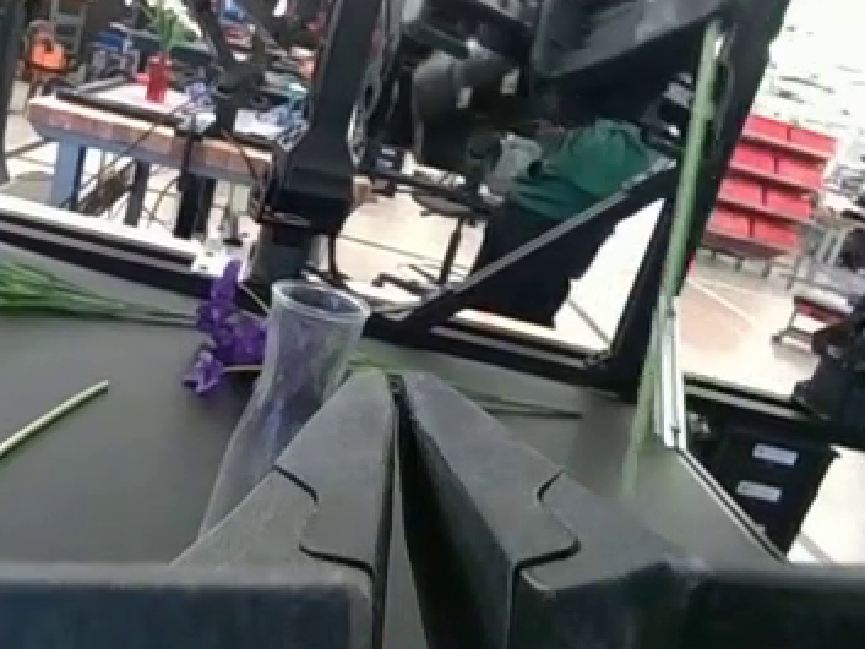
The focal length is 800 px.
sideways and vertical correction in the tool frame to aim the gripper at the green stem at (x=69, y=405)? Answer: Left: 0.177 m; down: 0.196 m
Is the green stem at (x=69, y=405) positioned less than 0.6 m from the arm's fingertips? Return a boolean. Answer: True
